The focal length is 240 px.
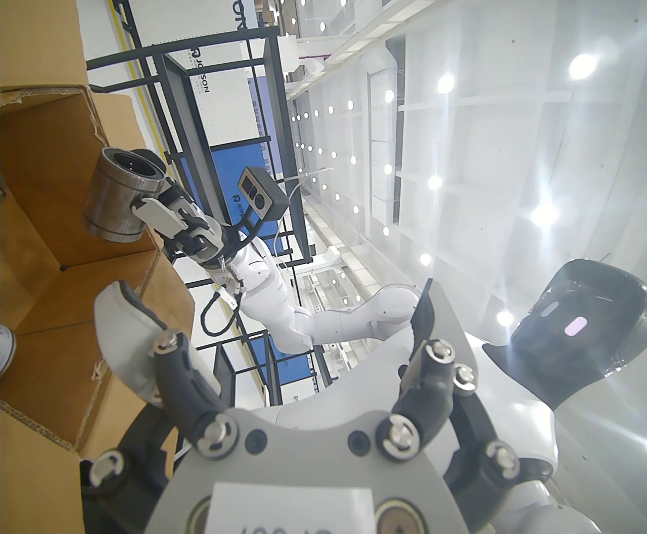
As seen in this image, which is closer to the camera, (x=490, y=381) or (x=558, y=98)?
(x=490, y=381)

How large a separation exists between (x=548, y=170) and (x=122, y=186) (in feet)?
16.630

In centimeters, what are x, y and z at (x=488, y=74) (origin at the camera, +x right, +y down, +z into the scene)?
(284.1, -313.6, 355.3)

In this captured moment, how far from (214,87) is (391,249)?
514.2 centimetres

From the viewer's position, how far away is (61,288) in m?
0.333

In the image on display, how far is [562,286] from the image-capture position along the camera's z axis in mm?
404

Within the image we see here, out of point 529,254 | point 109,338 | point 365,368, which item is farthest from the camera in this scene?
point 529,254

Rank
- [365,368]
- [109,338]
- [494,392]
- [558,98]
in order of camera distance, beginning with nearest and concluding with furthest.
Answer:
1. [109,338]
2. [494,392]
3. [365,368]
4. [558,98]

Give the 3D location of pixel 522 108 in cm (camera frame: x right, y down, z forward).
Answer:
(320.0, -244.7, 335.0)

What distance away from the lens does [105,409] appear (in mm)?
198

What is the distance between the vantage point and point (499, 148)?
3.770 meters

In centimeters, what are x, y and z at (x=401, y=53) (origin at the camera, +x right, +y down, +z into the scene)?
(188.1, -443.8, 466.0)

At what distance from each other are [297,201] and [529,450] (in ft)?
3.058

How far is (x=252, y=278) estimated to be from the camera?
41.4 cm

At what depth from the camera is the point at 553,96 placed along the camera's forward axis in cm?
296.5

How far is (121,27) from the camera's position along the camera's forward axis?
74.87 inches

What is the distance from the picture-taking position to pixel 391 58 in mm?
4719

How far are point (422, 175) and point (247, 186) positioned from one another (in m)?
5.666

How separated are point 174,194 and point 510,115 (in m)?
5.174

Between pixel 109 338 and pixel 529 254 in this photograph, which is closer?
pixel 109 338

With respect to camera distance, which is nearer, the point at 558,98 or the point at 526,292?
the point at 558,98

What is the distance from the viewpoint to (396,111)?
5103mm

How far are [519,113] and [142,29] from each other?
491.6cm
